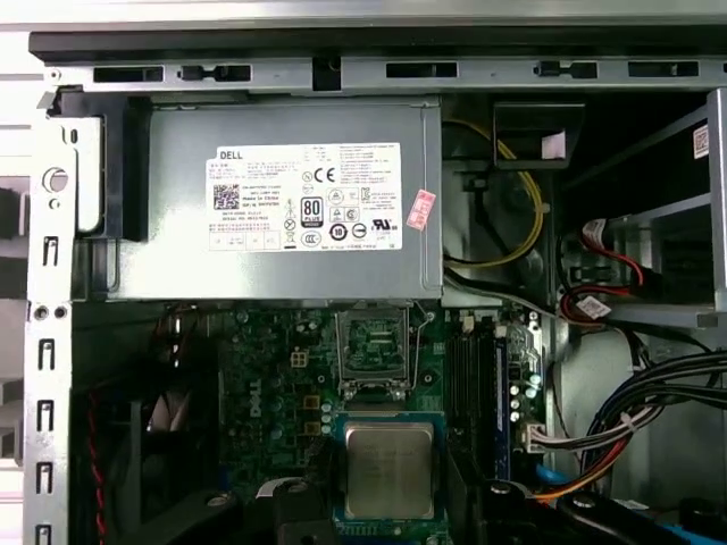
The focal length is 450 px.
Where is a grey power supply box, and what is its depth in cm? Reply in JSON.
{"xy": [284, 199], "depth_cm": 17.8}
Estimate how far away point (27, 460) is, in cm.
16.0
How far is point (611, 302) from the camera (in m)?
0.245
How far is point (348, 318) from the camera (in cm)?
31.8
